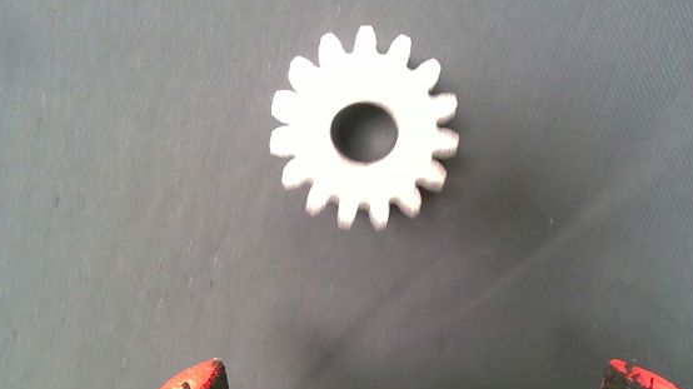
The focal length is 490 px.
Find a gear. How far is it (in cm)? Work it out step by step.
Position in the image: (363, 75)
Edges: (361, 206), (367, 26)
Span in the image = √((367 - 361)² + (206 - 26)²) = 180 px
Physical span ≈ 3.9 cm
Distance = focal length × physical span / span in the image = 490 × 3.9 / 180 = 10.6 cm
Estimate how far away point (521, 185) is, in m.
0.132
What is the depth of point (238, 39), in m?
0.124
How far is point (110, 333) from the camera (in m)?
0.146
